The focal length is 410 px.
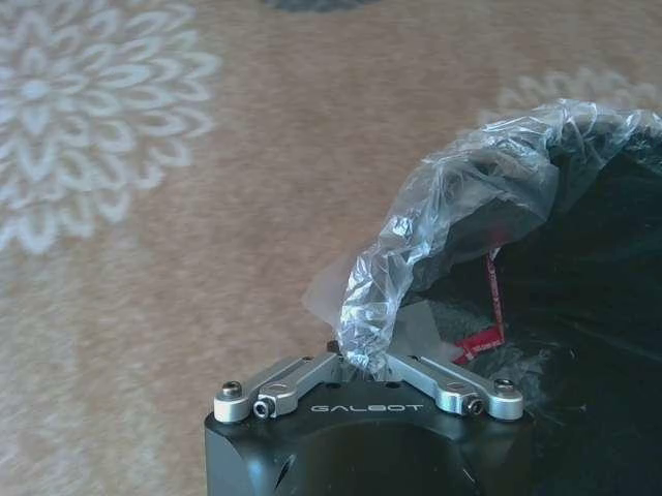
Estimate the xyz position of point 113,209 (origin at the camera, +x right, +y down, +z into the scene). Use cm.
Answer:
(-24.9, -5.1, 46.0)

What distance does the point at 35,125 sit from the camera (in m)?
0.487

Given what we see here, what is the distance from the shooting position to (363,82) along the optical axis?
0.542m

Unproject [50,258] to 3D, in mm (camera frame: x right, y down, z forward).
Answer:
(-305, 5, 436)

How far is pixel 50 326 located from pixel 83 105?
10.72 inches

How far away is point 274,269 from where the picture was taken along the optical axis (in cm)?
45.1

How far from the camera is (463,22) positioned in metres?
0.589

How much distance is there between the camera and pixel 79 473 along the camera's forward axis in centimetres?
37.5

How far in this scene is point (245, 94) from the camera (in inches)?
20.56

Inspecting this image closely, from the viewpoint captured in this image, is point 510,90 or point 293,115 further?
point 510,90

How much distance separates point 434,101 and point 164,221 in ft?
1.228

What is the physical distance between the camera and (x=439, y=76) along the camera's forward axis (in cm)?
55.3

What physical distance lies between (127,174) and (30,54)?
0.225 m

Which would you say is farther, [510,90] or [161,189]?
[510,90]

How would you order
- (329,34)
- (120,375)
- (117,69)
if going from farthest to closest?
(329,34) > (117,69) > (120,375)

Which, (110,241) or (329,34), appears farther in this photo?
(329,34)

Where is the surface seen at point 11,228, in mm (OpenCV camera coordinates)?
(-353, -28, 443)

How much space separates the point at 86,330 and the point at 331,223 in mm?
282

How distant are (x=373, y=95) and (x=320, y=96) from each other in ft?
0.233

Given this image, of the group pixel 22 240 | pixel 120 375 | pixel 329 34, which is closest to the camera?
pixel 120 375

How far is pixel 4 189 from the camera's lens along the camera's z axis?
45.7cm

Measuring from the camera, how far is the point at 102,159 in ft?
1.570

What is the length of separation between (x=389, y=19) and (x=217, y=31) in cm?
24.2
